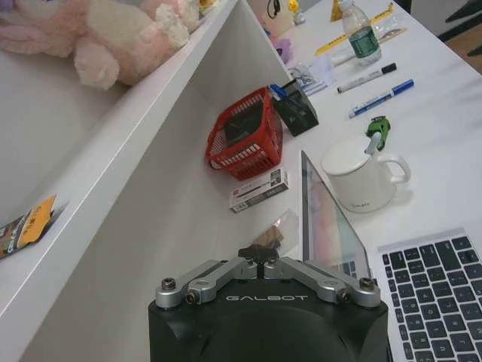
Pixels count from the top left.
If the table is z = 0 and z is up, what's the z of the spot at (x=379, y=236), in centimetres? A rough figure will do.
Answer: Around 0 centimetres
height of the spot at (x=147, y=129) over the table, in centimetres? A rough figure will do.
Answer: Around 33 centimetres
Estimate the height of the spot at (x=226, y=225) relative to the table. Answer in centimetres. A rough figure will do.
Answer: Around 0 centimetres
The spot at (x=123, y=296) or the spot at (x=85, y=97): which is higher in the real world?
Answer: The spot at (x=85, y=97)
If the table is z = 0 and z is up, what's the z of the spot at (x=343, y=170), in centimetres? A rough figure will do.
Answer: Around 10 centimetres
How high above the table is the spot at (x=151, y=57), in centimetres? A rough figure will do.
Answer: Around 36 centimetres
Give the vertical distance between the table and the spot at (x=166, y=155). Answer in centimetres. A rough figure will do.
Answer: Around 20 centimetres
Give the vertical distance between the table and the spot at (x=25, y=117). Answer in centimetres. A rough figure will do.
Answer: Around 41 centimetres
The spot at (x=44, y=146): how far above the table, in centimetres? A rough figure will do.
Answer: Around 37 centimetres
